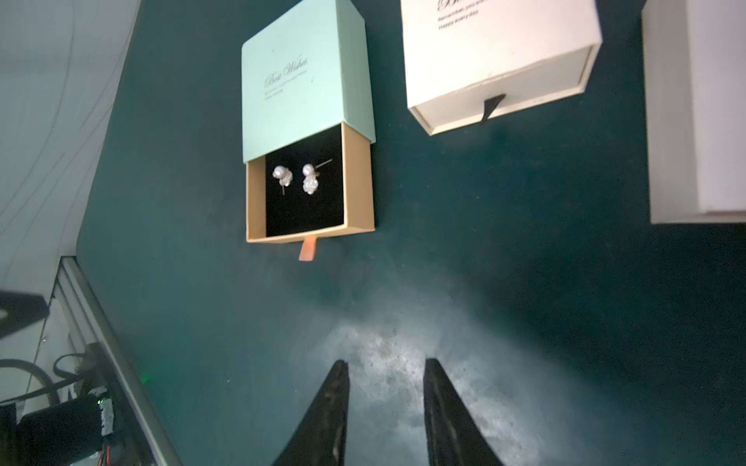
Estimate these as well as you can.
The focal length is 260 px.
In this wrist-cam shot, is the mint jewelry box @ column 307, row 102 right of the fingers? Return a boolean.
=> False
does the gripper's pointing line pass within 2 inches of the earring @ column 281, row 173
Return a boolean.
=> False
Find the gripper-frame vertical offset from the pointing axis to the mint jewelry box.
=> That's 3.2 inches up, gripper frame.
